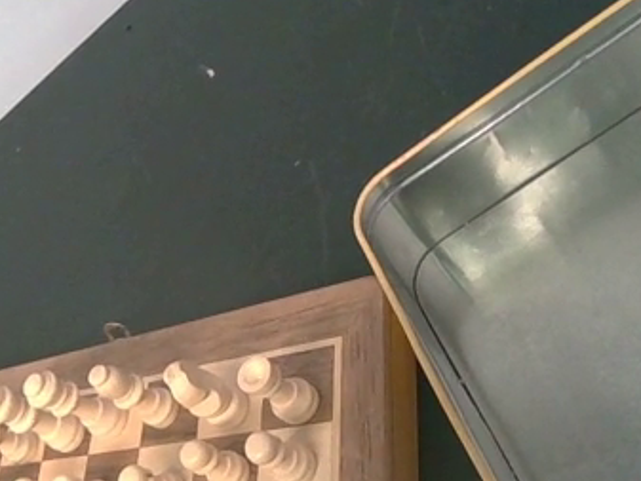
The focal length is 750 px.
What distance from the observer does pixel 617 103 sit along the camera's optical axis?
0.284 m

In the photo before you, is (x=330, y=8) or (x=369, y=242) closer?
(x=369, y=242)

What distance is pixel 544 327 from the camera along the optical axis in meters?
0.268

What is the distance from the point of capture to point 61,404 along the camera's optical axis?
0.289 meters

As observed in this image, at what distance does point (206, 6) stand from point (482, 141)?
28.2 centimetres

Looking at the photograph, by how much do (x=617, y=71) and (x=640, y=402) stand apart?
0.112 m

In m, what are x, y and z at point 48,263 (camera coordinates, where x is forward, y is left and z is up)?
(0.444, 0.168, -0.014)

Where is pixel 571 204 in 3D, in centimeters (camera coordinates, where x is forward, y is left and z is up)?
(28.6, -9.0, 1.2)

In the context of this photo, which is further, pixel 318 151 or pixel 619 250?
pixel 318 151

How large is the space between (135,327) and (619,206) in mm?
228

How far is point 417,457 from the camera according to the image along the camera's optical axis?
0.863 feet

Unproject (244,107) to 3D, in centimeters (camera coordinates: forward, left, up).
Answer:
(41.8, 4.3, 7.2)

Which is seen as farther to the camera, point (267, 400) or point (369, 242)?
point (267, 400)

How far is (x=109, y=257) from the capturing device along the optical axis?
415 mm

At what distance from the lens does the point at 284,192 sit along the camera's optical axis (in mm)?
368

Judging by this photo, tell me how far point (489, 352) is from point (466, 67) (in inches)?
5.49

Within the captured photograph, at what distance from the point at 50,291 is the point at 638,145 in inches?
12.38

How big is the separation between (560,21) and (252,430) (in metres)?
0.213

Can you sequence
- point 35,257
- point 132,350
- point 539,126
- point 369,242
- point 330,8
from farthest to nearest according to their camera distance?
point 35,257 → point 330,8 → point 132,350 → point 539,126 → point 369,242

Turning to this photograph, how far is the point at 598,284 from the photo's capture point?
0.874 ft

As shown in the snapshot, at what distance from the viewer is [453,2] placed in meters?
0.375

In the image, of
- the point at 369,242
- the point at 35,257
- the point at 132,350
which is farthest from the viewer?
the point at 35,257

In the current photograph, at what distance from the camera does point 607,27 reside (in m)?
0.259
